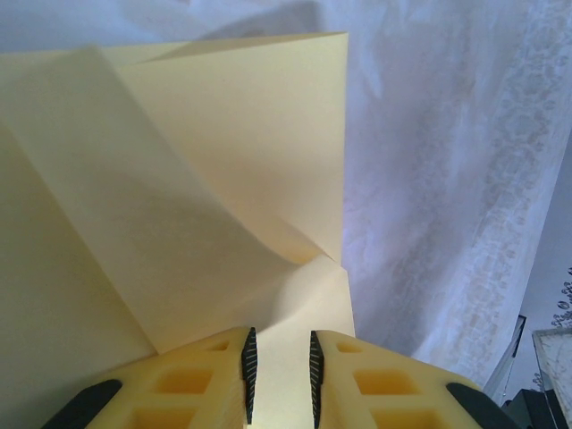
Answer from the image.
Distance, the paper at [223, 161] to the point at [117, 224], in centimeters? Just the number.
2.5

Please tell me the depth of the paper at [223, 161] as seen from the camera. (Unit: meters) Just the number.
0.075

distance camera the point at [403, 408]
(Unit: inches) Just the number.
2.3

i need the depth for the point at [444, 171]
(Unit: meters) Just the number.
0.168

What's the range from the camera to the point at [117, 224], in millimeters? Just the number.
62

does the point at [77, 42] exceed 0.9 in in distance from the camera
yes

